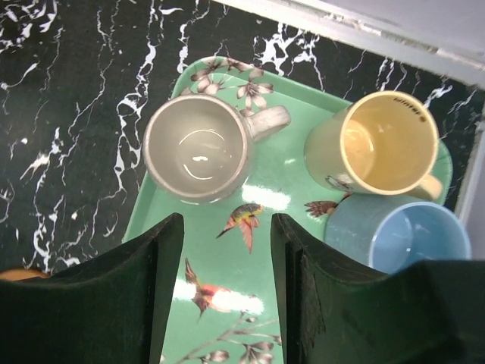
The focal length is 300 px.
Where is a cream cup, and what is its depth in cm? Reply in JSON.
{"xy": [198, 148], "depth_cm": 30.1}
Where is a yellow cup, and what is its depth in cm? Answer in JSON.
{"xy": [386, 145], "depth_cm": 29.4}
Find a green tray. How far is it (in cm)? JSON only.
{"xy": [280, 183], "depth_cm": 31.8}
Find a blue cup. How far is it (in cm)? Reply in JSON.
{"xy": [409, 239], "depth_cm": 32.2}
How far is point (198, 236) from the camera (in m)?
0.312
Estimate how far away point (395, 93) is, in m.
0.228
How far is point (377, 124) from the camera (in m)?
0.292
